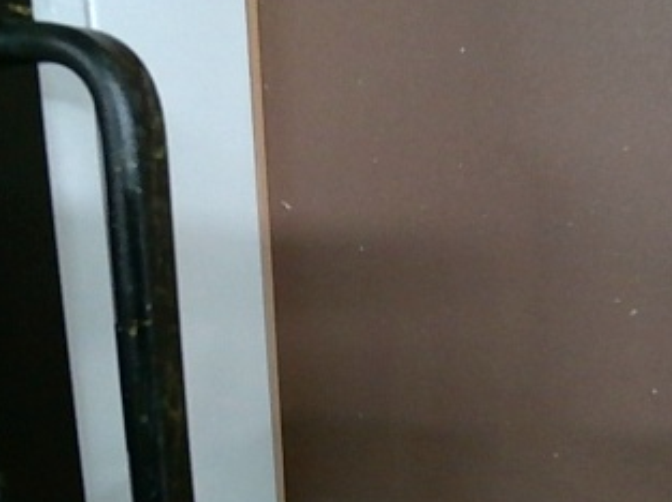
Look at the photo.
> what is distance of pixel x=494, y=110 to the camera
approximately 0.287 m
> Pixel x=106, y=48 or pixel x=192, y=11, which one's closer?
pixel x=106, y=48
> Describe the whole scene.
A dark, bent bar with a worn finish runs down the left side in front of a pale white or grey panel. A large, flat brown surface dotted with small light specks fills the right side, with a thin tan edge where it meets the pale panel. The far left edge is very dark.
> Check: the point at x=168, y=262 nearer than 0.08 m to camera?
no
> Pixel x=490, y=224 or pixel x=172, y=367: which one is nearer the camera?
pixel x=172, y=367
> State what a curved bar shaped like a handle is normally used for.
A handle is normally used for gripping something so it can be pulled, lifted or carried.
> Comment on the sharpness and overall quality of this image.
The image is somewhat soft and grainy, with little fine detail.
